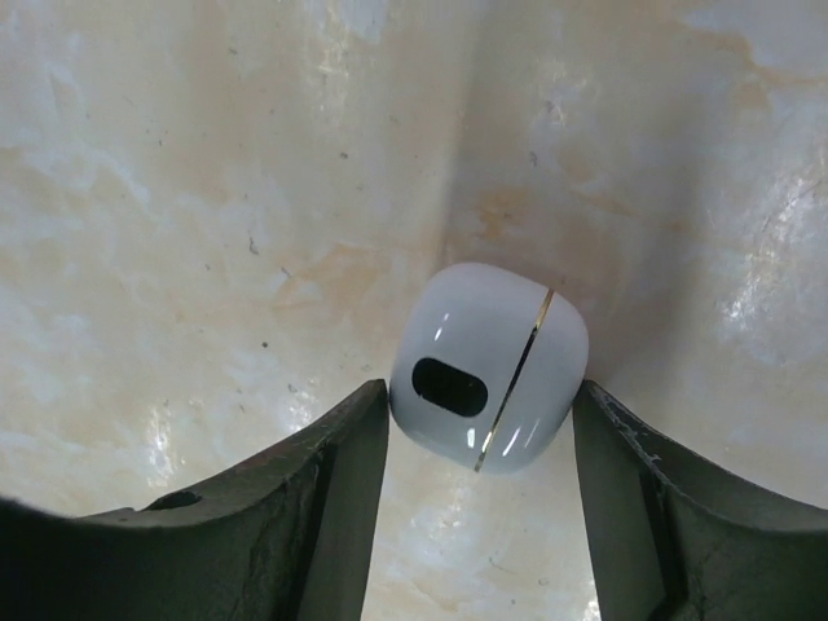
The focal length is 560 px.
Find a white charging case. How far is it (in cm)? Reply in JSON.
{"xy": [489, 368], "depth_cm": 12.7}
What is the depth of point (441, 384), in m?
0.131
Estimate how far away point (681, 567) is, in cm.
6.6
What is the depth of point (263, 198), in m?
0.150
